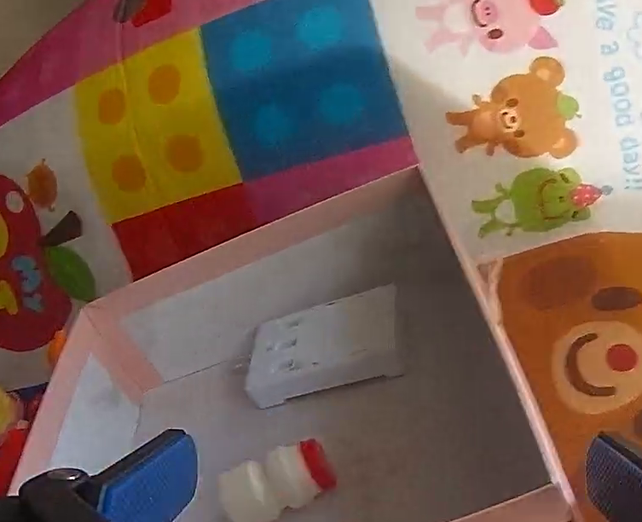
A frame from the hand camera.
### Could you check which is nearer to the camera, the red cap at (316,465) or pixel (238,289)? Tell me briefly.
Looks like the red cap at (316,465).

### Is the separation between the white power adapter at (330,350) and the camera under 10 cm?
No

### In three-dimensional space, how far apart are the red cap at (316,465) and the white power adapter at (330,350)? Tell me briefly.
About 6.2 cm, straight-line.

